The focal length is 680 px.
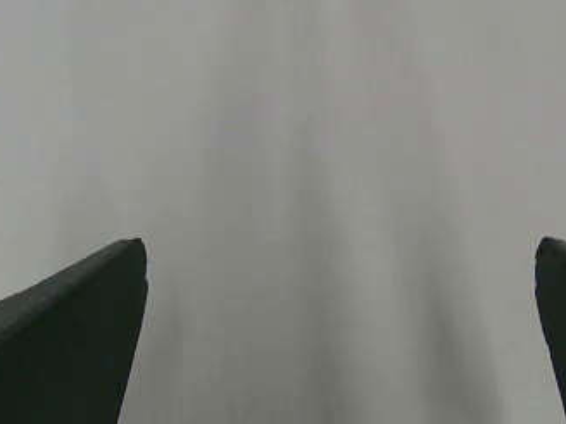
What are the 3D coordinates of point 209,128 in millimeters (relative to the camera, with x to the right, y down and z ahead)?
(-30, -35, 285)

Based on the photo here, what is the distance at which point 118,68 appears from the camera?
1.002 feet

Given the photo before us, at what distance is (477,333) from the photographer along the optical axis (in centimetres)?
23.2

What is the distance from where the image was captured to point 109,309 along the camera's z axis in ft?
0.432

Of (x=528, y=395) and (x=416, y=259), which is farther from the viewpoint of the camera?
(x=416, y=259)

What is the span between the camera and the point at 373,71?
28.2cm

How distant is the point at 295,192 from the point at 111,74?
104 millimetres

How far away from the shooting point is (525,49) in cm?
27.4

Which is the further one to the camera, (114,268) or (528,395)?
(528,395)

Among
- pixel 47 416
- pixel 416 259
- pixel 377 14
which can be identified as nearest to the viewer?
pixel 47 416

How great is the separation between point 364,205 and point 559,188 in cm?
7.4

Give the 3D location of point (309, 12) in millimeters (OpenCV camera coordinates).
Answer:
(12, -90, 301)

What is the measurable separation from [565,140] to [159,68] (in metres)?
0.175

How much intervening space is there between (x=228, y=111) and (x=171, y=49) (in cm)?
4.5

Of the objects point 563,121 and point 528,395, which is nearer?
point 528,395

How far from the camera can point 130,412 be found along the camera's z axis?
24.3 centimetres

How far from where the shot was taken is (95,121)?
0.969 ft

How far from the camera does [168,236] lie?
268 millimetres

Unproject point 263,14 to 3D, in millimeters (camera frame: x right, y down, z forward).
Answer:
(-9, -90, 304)

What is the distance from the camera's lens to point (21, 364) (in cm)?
9.8

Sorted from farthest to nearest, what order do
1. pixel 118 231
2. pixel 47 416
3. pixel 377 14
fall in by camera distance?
1. pixel 377 14
2. pixel 118 231
3. pixel 47 416

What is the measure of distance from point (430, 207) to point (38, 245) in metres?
0.154

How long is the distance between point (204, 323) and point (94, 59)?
13.6 centimetres
